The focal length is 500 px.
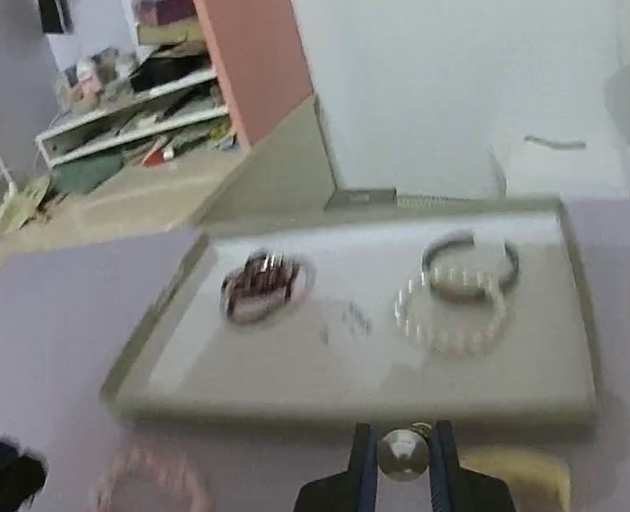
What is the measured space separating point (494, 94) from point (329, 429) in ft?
2.278

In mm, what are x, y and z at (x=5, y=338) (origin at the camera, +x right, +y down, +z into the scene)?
(-343, 76, 461)

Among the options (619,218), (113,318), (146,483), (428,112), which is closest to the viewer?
(146,483)

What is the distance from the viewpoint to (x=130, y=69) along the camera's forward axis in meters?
0.743

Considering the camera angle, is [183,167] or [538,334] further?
[183,167]

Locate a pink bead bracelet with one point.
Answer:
(147,503)

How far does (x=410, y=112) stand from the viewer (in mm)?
839

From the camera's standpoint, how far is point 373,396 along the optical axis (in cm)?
26.4

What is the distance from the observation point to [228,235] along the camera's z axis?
43.5 centimetres

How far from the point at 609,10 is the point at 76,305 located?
32.10 inches

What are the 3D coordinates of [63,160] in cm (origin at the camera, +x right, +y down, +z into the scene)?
(-50.6, -19.9, 88.9)

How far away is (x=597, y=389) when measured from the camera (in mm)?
196

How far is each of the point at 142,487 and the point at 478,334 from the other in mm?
219

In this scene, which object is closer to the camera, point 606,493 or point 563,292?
point 606,493

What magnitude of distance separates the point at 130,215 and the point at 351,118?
439 mm

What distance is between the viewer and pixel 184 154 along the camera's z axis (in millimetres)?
778

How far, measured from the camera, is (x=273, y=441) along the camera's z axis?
25.8 centimetres

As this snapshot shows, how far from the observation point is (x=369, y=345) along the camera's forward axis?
0.298m
